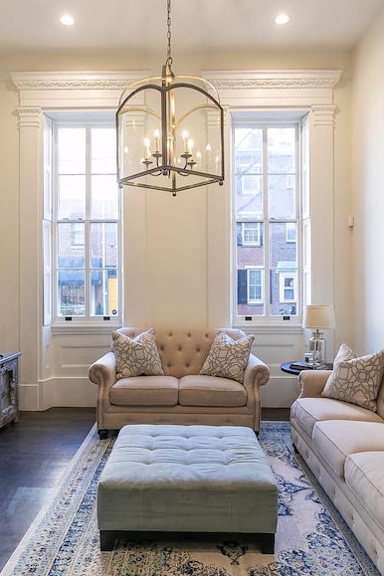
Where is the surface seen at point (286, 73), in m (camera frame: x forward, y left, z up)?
(4.94, -1.00, 2.30)

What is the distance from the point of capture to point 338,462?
8.59ft

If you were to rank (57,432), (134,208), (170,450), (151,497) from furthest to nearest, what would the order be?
1. (134,208)
2. (57,432)
3. (170,450)
4. (151,497)

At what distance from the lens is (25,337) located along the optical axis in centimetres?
490

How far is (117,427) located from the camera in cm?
400

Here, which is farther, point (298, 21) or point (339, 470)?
point (298, 21)

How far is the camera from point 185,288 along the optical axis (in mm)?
4986

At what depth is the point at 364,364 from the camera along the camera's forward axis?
347cm

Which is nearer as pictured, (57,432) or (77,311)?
(57,432)

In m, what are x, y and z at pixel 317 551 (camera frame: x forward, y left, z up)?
(2.40, -0.64, -1.35)

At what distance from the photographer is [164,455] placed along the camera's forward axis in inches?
105

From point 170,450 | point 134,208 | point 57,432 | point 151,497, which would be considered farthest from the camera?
point 134,208

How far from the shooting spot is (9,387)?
14.4ft

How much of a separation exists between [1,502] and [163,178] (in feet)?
10.7

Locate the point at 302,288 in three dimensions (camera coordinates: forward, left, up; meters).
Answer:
(5.24, -1.24, -0.01)

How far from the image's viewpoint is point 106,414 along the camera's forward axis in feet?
13.1

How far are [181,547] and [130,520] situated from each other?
13.6 inches

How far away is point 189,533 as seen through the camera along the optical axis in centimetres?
236

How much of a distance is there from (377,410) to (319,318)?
46.5 inches

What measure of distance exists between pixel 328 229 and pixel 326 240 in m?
0.12

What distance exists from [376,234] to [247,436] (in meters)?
2.46

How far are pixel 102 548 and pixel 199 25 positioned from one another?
442 cm

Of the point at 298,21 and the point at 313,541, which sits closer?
the point at 313,541
